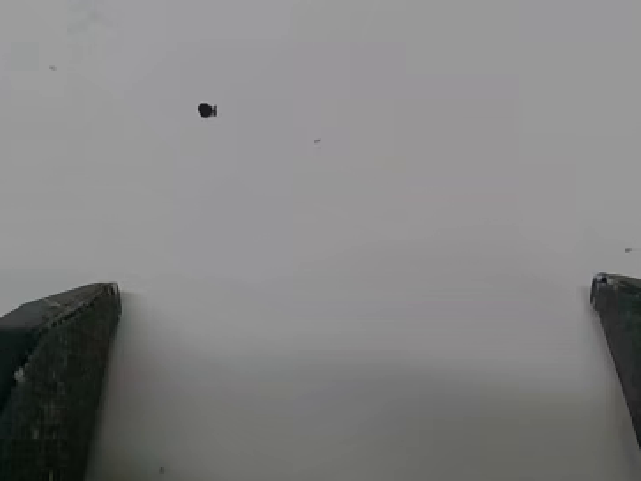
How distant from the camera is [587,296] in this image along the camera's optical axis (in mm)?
115

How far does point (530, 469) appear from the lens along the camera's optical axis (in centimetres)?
10.2

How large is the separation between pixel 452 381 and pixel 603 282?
2.8 centimetres

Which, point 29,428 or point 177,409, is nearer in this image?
point 29,428

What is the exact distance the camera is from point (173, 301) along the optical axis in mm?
111

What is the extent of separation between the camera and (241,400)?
10.4cm

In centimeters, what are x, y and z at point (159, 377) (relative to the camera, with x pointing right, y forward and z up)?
(-2.5, 10.5, -2.1)

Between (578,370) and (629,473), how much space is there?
16mm

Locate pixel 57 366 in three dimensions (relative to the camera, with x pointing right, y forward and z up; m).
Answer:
(-0.030, 0.079, -0.015)

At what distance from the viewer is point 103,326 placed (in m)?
0.09

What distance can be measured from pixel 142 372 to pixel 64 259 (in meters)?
0.02

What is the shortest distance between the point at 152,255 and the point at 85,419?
35 mm

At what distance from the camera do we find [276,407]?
10.4cm

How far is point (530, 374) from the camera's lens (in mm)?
108

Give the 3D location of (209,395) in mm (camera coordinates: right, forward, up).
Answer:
(-17, 104, -23)

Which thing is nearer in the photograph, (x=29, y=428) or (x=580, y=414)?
(x=29, y=428)

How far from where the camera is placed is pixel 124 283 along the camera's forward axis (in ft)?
0.37

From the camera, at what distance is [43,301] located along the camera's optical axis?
0.09 metres

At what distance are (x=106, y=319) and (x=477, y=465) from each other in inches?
2.25

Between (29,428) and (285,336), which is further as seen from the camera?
(285,336)
